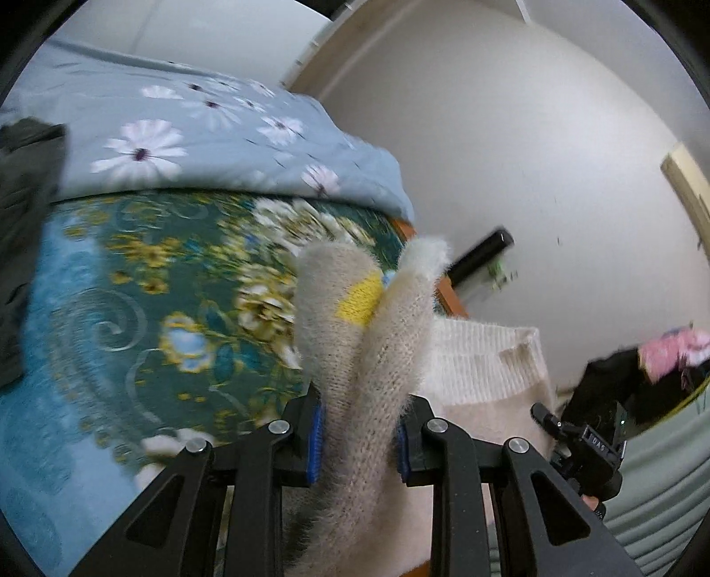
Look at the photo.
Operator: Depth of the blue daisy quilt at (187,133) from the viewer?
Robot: Around 41.4 centimetres.
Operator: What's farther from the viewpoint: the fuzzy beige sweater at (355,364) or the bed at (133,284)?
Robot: The bed.
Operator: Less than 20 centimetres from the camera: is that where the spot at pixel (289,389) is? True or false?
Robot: False.
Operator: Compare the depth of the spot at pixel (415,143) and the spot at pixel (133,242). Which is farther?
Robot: The spot at pixel (415,143).
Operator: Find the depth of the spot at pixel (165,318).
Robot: Around 30.1 centimetres.
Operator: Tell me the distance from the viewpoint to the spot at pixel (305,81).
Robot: Around 239.0 centimetres.
